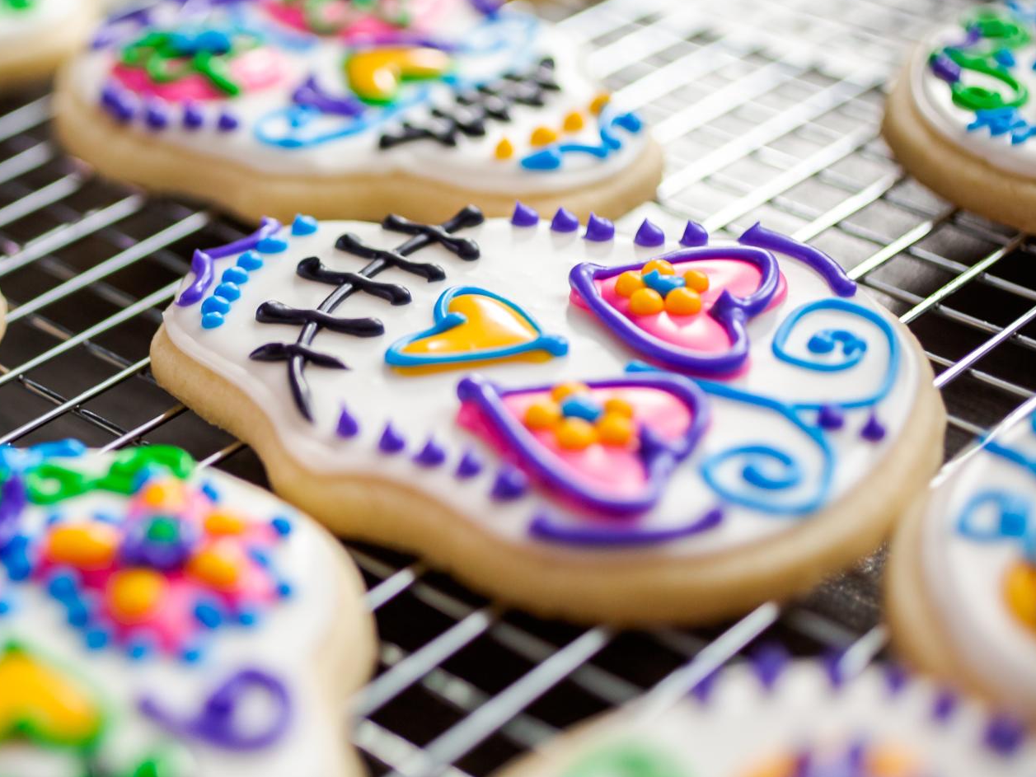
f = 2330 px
Operator: What's the distance to the yellow icing heart located at (18, 707) from the camera position? Reply in plain English.
Robot: Seen from the camera, the yellow icing heart located at (18, 707) lies at a depth of 9.9 in.
Operator: What's the distance to the purple icing outline located at (563, 475) from the camera position? Reply in plain English.
Robot: Seen from the camera, the purple icing outline located at (563, 475) lies at a depth of 10.9 in.
Operator: What's the distance to the decorated sugar skull cookie located at (564, 403) from the camera position? Reply in plain English.
Robot: Seen from the camera, the decorated sugar skull cookie located at (564, 403) lies at a depth of 11.3 in.
Operator: Okay, and how long is the purple icing outline located at (563, 475)? Reply in plain English.
Robot: The overall length of the purple icing outline located at (563, 475) works out to 1.2 in.
